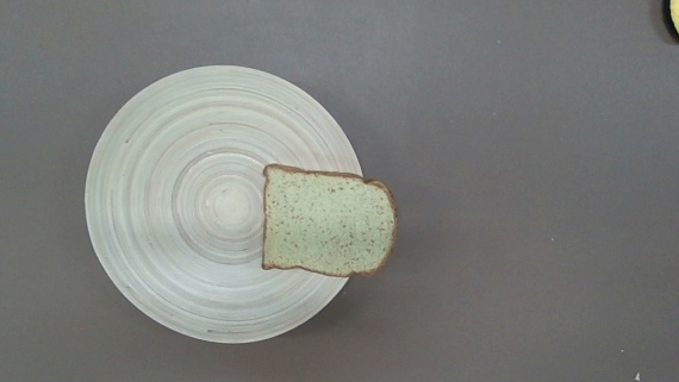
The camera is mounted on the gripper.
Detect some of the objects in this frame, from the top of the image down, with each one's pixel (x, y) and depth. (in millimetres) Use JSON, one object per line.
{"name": "white round plate", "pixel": [175, 181], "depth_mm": 508}
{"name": "bread slice", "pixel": [324, 223], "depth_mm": 484}

